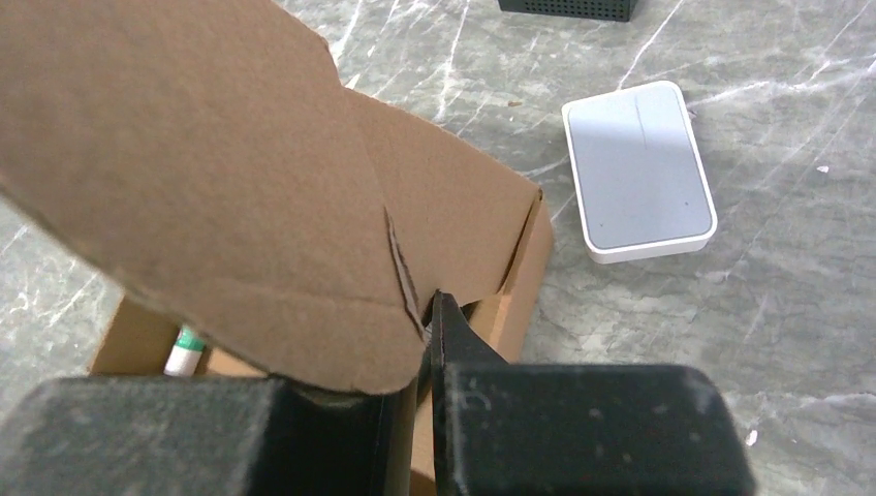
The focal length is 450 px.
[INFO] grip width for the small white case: 69 mm.
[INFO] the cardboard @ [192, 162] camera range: 53 mm.
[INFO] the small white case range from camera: 252 mm.
